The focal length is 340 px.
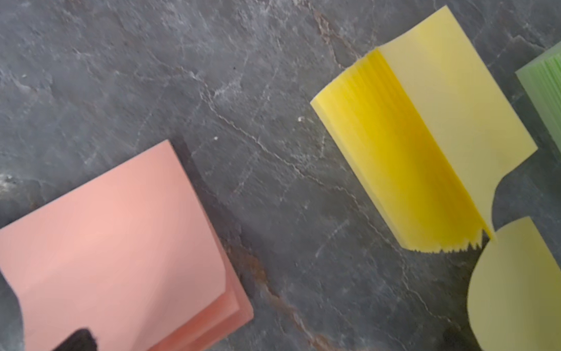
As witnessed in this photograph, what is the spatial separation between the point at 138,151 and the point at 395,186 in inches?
4.29

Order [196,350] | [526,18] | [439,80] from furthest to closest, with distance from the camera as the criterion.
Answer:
[526,18], [439,80], [196,350]

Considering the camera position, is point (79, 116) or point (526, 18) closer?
point (79, 116)

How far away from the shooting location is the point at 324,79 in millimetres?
162

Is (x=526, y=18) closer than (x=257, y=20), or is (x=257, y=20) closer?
(x=257, y=20)

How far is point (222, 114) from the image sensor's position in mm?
154

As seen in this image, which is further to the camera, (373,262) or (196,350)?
(373,262)

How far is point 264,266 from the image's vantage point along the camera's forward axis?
0.15 metres

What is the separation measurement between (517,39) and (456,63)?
1.85 inches

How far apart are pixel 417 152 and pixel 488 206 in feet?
0.16

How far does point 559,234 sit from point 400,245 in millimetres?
84

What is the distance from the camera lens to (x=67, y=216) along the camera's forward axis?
0.14 meters

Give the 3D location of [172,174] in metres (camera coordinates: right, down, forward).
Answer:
(-0.046, -0.001, 0.145)

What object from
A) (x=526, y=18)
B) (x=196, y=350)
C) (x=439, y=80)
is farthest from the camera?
(x=526, y=18)

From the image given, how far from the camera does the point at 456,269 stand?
6.70 inches

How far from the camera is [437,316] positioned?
0.17 metres

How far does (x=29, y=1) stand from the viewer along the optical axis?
0.465 ft

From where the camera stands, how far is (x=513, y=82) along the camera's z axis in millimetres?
179

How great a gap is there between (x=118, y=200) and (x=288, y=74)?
0.09m

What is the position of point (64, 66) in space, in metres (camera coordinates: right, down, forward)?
(-0.095, -0.045, 0.143)

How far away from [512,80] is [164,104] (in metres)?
0.17

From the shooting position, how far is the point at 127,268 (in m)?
0.14

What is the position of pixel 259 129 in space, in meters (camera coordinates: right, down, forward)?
(-0.010, -0.020, 0.156)
